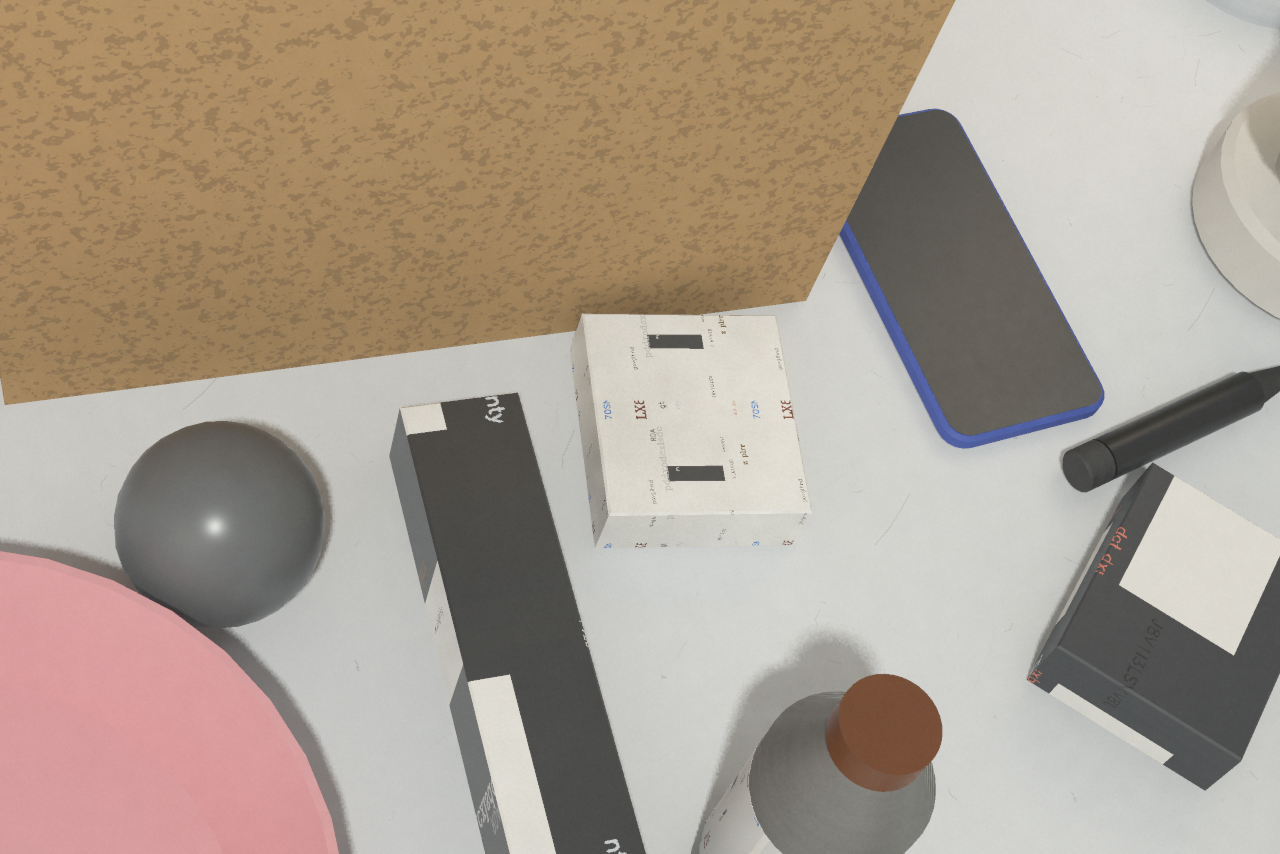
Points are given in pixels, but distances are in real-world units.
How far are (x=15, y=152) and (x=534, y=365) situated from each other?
22.7 cm

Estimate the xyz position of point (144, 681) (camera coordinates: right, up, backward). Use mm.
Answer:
(-155, -79, -658)

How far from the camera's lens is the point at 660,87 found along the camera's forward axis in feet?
2.186

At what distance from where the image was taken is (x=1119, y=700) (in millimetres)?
730

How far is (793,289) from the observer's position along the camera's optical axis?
31.69 inches

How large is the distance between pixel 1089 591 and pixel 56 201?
0.372m

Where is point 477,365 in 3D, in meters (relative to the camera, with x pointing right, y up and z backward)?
(-0.059, 0.022, -0.769)

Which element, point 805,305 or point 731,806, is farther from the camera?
point 805,305

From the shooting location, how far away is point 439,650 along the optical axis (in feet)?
2.306

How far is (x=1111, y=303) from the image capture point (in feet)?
2.779

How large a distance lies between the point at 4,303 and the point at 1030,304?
389 millimetres

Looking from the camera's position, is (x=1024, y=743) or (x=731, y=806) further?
(x=1024, y=743)

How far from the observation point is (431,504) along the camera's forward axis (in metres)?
0.697

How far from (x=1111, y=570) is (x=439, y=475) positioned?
0.789ft

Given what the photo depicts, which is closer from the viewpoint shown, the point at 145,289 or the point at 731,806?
the point at 731,806

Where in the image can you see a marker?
(1169,428)

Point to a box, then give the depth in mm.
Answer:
[1172, 629], 739 mm

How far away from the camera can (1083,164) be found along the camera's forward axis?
2.893ft

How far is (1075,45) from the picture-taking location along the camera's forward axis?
0.916 metres
